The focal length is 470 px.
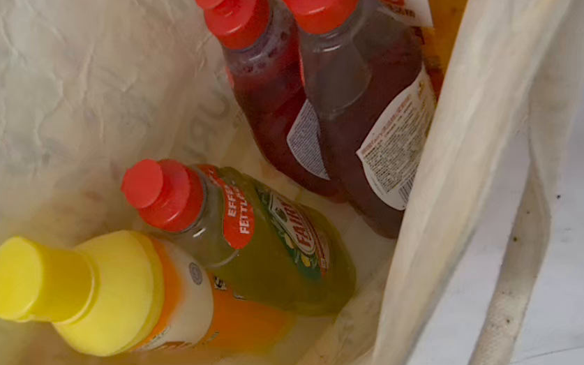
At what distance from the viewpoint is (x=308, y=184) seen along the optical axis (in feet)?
1.086

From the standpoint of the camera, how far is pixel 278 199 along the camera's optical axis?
0.944 feet

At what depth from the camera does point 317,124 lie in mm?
280

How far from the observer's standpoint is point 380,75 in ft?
0.784

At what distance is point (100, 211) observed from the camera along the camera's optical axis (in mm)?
225

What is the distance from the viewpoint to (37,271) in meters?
0.165

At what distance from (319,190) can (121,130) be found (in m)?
0.151

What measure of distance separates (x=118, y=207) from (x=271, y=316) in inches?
4.34

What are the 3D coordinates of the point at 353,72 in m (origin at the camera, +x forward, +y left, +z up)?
(0.231, -0.030, 0.047)

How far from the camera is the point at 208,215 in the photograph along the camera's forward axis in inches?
8.82

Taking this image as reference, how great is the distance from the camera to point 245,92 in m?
0.263

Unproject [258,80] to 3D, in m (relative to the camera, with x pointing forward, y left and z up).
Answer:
(0.254, 0.016, 0.047)

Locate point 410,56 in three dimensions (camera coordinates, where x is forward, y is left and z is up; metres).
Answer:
(0.249, -0.062, 0.059)

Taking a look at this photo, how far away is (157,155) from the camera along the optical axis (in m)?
0.254
